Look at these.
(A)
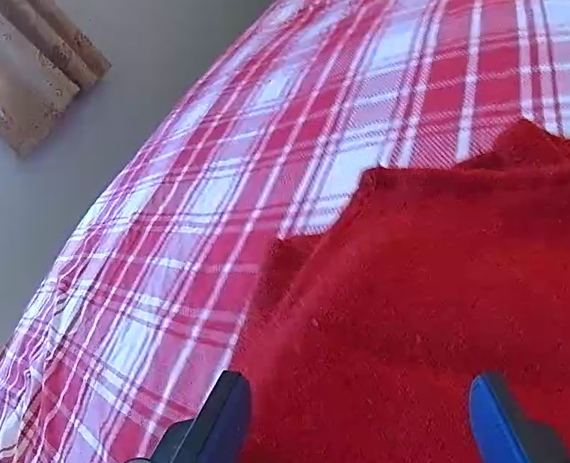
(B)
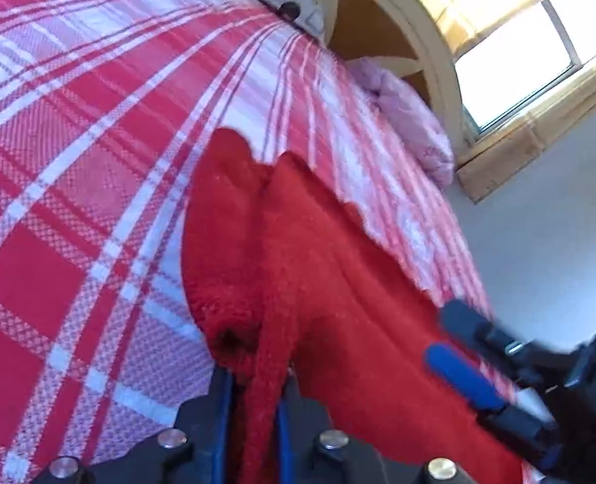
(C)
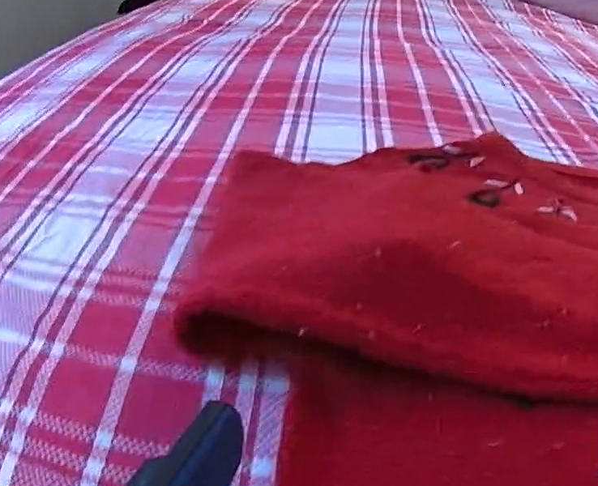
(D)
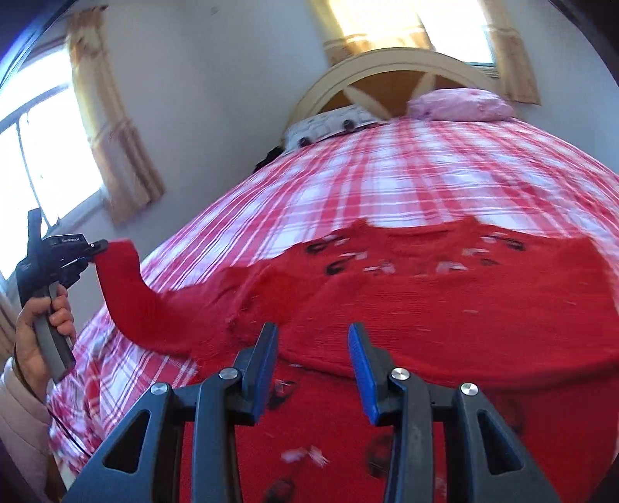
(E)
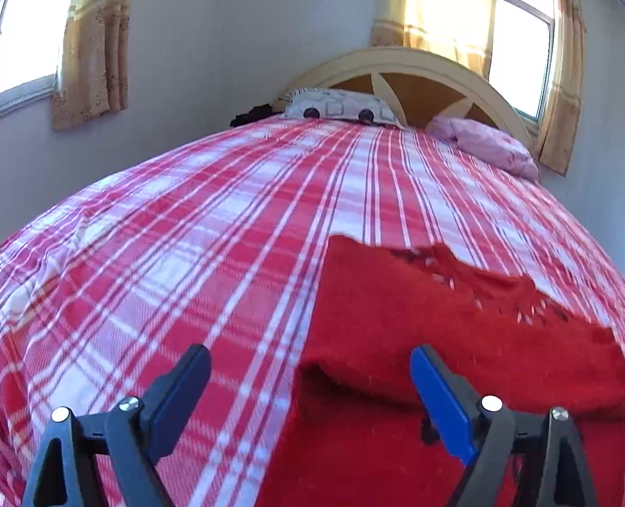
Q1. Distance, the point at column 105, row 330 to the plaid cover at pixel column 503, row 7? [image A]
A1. around 18.5 in

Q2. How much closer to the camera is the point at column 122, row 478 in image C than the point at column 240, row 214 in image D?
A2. 16.6 in

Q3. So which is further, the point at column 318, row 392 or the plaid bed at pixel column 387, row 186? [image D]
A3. the plaid bed at pixel column 387, row 186

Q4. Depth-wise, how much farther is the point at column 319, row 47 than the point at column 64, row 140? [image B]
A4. around 41.6 in

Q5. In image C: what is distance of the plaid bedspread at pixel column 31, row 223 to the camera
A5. around 11.8 in

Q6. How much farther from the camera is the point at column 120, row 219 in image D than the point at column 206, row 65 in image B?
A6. 30.2 in

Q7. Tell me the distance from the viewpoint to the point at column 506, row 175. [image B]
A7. around 69.0 in

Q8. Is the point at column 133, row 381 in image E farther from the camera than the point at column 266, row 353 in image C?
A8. nope

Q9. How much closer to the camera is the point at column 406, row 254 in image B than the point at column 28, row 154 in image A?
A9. 35.1 in

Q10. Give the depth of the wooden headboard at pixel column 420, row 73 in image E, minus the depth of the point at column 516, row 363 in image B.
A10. 45.8 in

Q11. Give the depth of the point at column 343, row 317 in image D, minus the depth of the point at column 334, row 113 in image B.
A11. -14.5 in

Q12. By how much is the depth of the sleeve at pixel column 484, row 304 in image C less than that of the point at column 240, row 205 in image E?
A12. 7.4 in

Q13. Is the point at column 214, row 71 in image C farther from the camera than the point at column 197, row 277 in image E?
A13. yep

